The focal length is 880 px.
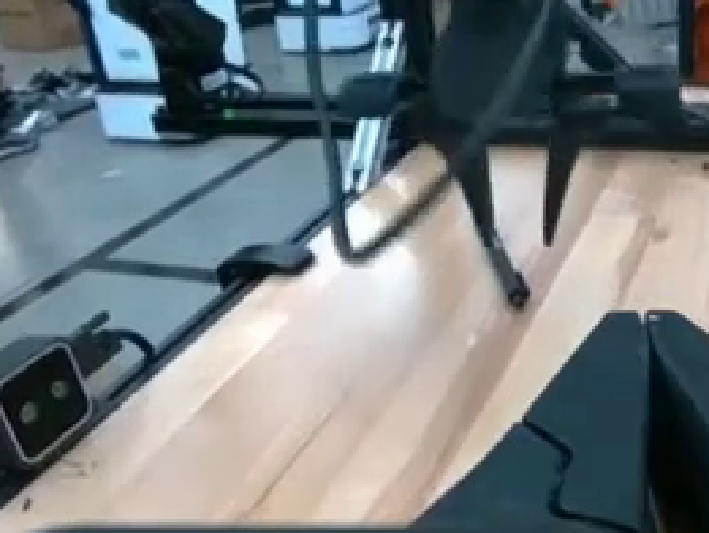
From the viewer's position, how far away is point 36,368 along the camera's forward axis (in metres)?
0.441

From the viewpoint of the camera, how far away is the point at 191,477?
1.396 feet

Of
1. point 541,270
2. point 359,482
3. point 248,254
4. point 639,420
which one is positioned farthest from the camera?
point 248,254

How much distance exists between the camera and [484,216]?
1.584ft

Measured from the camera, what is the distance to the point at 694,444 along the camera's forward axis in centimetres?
7.3

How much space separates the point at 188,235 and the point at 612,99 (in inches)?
95.39

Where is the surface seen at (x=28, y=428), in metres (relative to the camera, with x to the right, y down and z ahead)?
(-0.140, 0.070, 0.438)

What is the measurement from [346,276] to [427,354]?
0.117m

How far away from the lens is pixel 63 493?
43.2 centimetres

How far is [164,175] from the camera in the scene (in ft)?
10.754

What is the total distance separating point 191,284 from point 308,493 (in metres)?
2.113

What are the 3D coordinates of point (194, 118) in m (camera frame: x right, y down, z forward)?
(-0.148, -0.144, 0.891)

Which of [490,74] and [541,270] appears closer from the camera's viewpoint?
[490,74]

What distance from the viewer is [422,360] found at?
47.5 cm

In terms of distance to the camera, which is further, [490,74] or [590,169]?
[590,169]

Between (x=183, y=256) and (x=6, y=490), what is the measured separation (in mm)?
2235

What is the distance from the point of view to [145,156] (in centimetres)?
349.9

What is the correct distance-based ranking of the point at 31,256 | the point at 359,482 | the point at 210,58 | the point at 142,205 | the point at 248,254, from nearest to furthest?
1. the point at 359,482
2. the point at 248,254
3. the point at 210,58
4. the point at 31,256
5. the point at 142,205

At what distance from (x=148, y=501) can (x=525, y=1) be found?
0.917ft

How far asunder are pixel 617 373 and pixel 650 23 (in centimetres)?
290.9

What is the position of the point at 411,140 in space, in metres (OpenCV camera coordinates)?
(0.050, -0.109, 0.762)

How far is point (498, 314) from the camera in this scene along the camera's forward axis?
0.500 m

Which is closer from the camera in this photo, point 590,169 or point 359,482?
point 359,482
